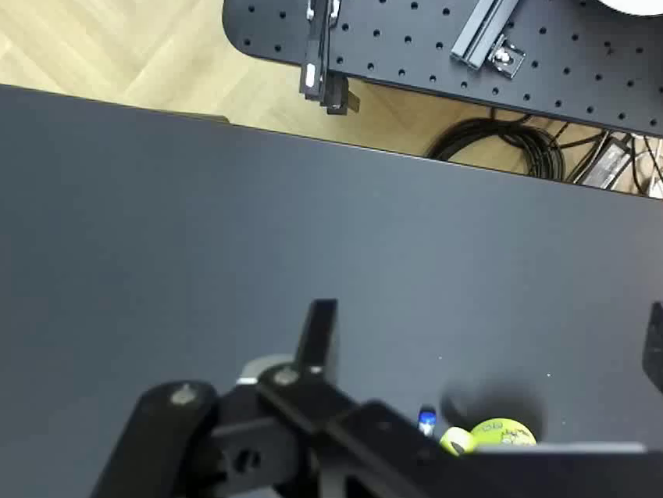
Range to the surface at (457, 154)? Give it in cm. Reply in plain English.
That's 135.8 centimeters.

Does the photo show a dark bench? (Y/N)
Y

